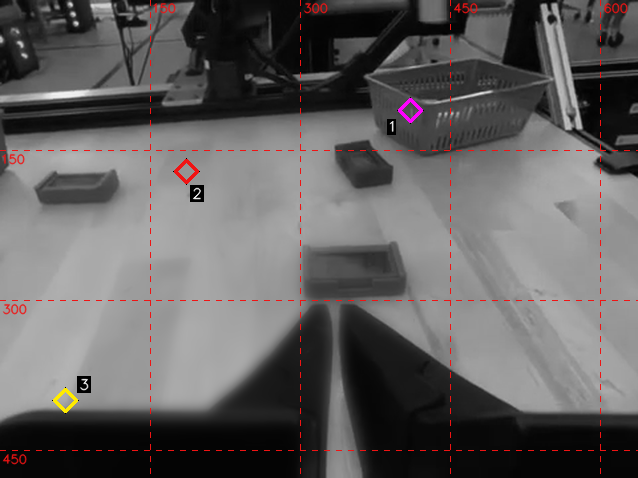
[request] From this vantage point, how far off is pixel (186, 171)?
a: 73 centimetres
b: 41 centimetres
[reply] b
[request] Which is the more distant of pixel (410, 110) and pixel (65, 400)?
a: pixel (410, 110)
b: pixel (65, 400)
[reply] a
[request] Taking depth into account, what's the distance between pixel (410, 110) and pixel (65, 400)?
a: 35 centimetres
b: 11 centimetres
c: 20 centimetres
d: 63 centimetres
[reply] a
